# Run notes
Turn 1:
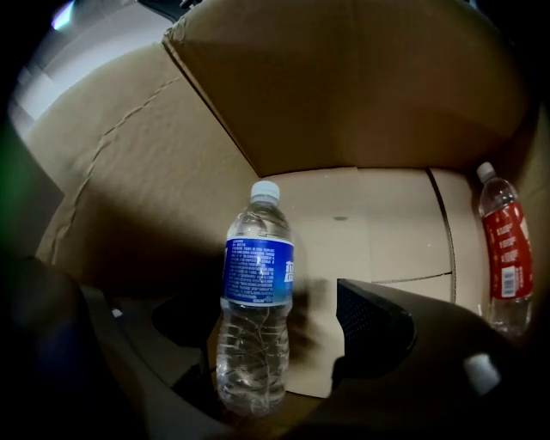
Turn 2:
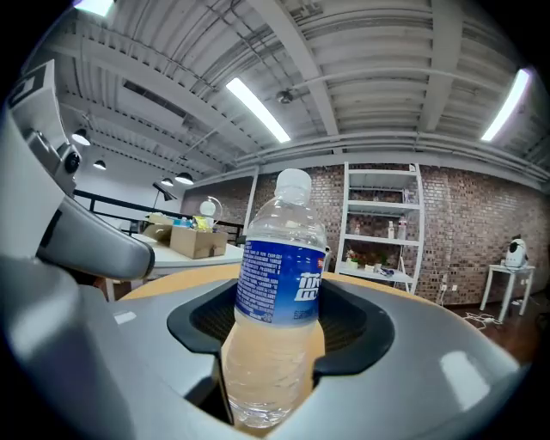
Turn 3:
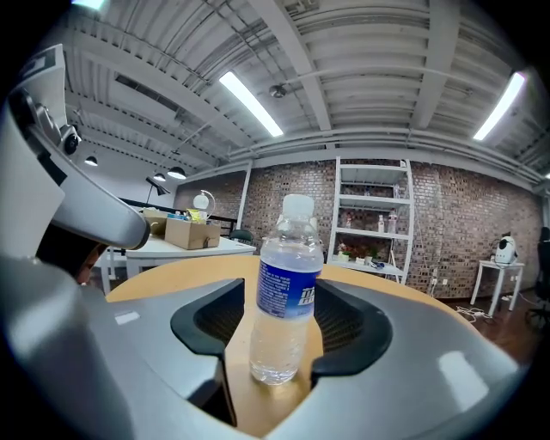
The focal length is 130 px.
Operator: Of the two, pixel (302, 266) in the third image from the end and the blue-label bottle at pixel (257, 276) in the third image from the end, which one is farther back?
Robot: Pixel (302, 266) in the third image from the end
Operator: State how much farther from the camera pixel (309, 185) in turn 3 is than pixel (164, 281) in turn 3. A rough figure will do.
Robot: 2.16 m
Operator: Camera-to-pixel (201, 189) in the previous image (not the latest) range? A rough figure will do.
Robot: 4.95 m
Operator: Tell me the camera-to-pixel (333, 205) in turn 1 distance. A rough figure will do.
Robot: 0.14 m
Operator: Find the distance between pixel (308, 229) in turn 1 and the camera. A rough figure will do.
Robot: 0.14 m
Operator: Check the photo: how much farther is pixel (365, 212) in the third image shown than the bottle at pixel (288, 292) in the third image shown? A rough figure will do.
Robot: 1.76 m
